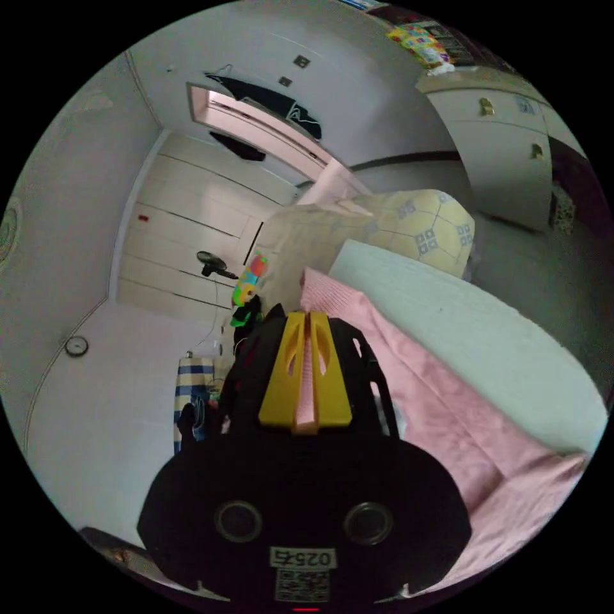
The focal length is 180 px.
Report the depth value at point [387, 169]. No need to be exact. Reply in plain English.
1.3 m from the camera.
Need depth of point [199, 231] from the camera. No need to be exact. Reply in plain English.
Maybe 2.4 m.
Which object lies further away from the lens, point [428, 311] or point [396, 283]? Reply in plain English.
Probably point [396, 283].
